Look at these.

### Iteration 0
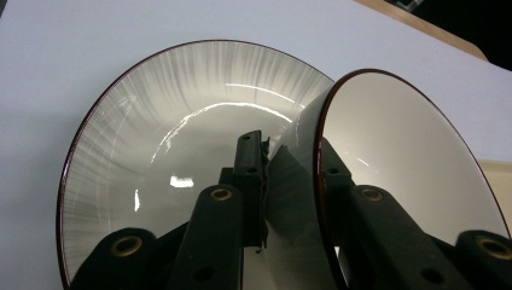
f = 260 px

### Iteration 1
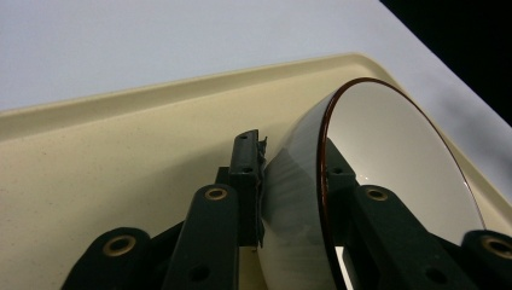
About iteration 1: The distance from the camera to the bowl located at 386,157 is 177 mm.
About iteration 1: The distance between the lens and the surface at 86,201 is 114 mm.
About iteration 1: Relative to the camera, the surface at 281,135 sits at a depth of 183 mm.
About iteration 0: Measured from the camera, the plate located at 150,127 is 125 mm away.
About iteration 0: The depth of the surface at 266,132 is 165 mm.
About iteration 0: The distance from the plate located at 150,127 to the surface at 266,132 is 69 mm.
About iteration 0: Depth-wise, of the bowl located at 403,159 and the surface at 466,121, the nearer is the bowl located at 403,159.
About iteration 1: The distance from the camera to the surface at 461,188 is 162 mm.
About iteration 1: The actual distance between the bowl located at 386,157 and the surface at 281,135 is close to 72 mm.
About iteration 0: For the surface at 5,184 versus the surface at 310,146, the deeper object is the surface at 5,184.
